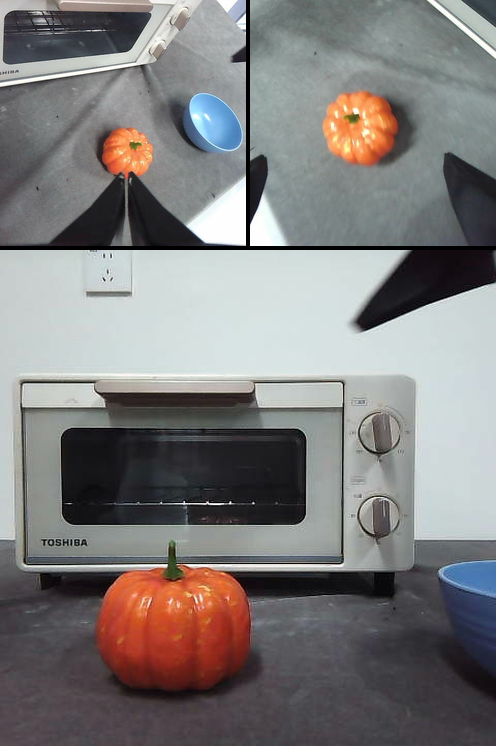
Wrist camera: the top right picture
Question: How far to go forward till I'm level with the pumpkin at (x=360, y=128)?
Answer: 157 mm

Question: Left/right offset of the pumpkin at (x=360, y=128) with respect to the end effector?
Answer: 4 mm to the right

